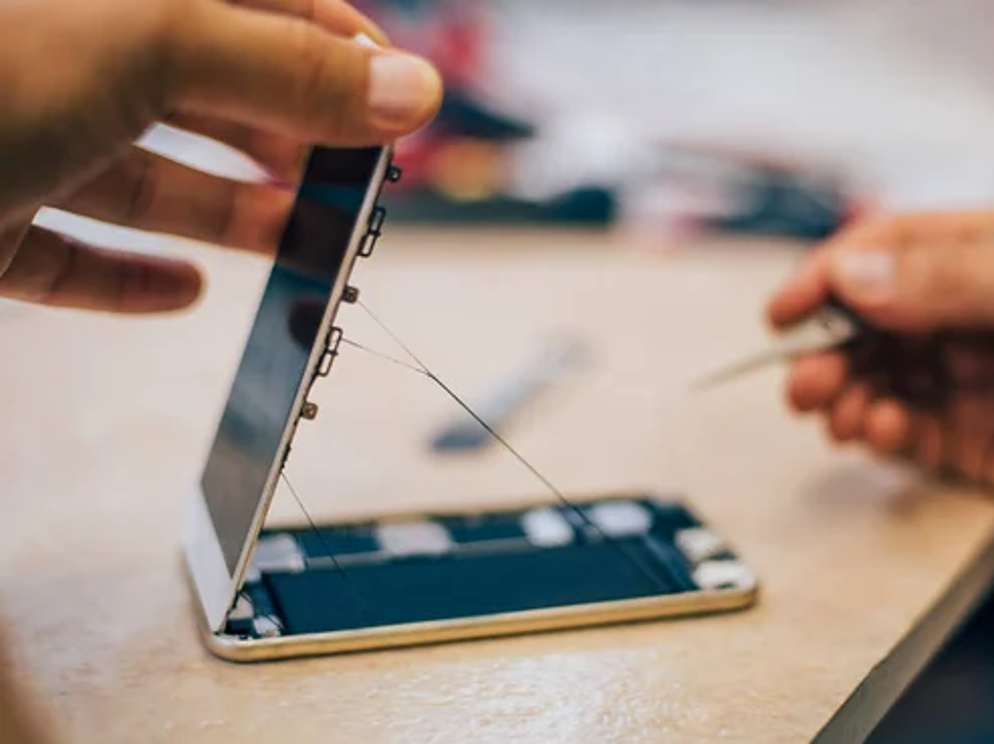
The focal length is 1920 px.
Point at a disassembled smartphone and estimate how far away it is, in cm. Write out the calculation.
Location: (410, 547)
Opposite edges: (232, 386), (740, 607)
Size in the image = sqrt((740 - 232)^2 + (607 - 386)^2) = 554 px
Actual size ≈ 13.3 cm
Distance = focal length * actual size / size in the image = 1920 * 13.3 / 554 = 46.1 cm
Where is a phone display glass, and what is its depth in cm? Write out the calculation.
Location: (283, 341)
Opposite edges: (226, 567), (347, 152)
Size in the image = sqrt((347 - 226)^2 + (567 - 152)^2) = 432 px
Actual size ≈ 10.1 cm
Distance = focal length * actual size / size in the image = 1920 * 10.1 / 432 = 44.9 cm
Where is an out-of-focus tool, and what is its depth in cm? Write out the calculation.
Location: (797, 343)
Opposite edges: (696, 386), (857, 317)
Size in the image = sqrt((857 - 696)^2 + (386 - 317)^2) = 175 px
Actual size ≈ 5.7 cm
Distance = focal length * actual size / size in the image = 1920 * 5.7 / 175 = 62.5 cm
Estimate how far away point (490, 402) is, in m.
0.598
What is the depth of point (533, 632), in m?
0.455
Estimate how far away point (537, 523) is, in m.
0.503
